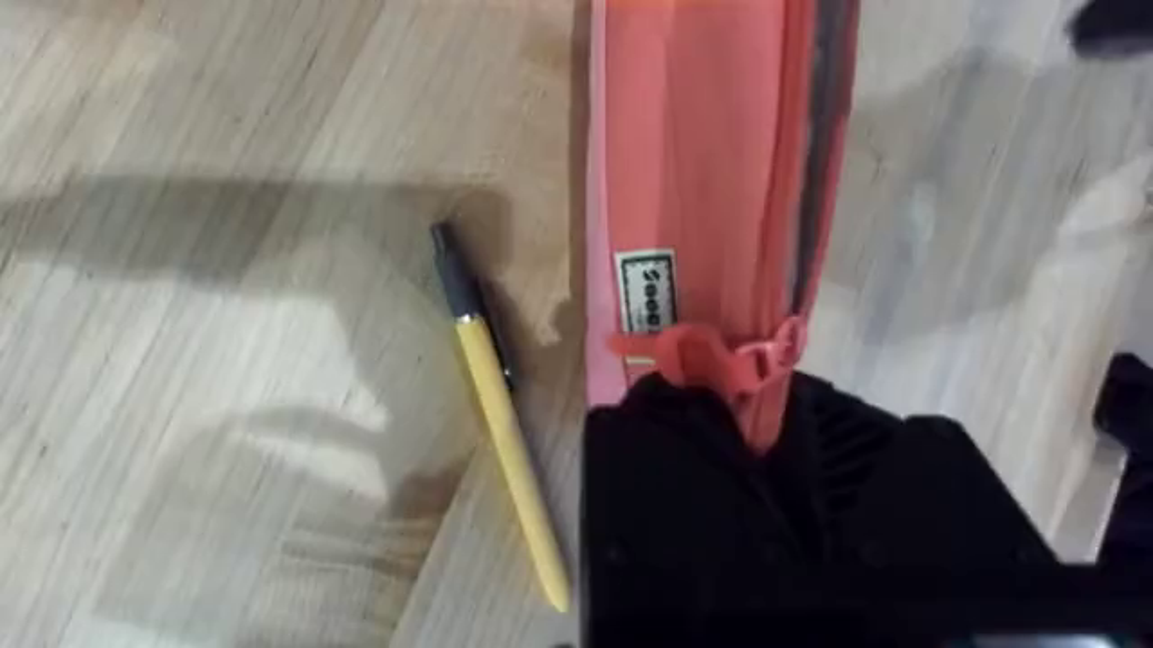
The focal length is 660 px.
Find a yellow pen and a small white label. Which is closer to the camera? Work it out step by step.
Yellow pen: pixel (490, 371), depth ≈ 22.5 cm
Small white label: pixel (645, 276), depth ≈ 19.1 cm
Compare the depths: 19.1 < 22.5
Answer: small white label
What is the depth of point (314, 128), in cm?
21.0
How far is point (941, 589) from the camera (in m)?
0.106
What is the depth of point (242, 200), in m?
0.203
